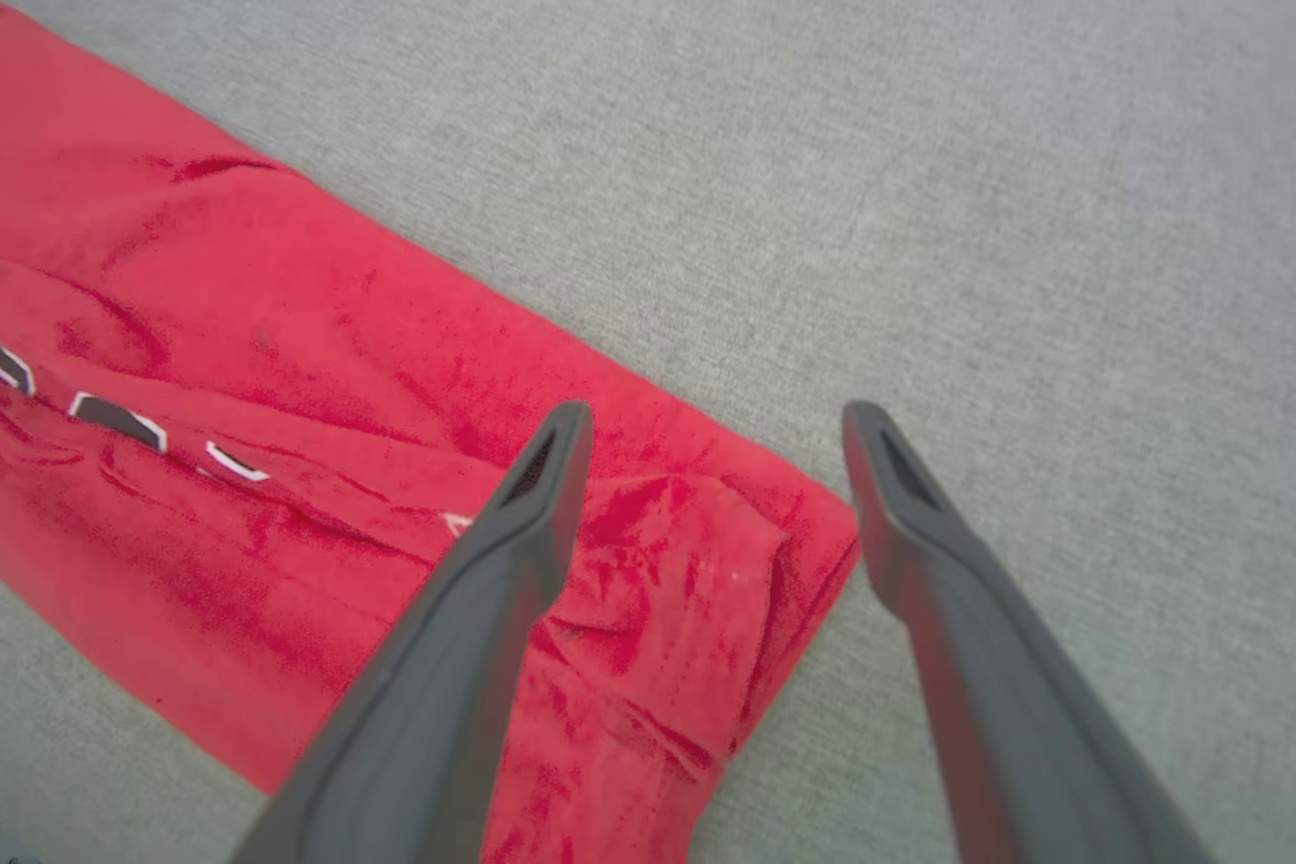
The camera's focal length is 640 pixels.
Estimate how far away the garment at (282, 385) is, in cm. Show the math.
Real span ≈ 13.9 cm
Edges: (111, 677), (377, 224)
Span in pixels = sqrt((377 - 111)^2 + (677 - 224)^2) = 525 px
Depth = focal length * real span / span in pixels = 640 * 13.9 / 525 = 16.9 cm
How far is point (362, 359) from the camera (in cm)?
18.1
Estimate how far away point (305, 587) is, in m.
0.163
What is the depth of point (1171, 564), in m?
0.159
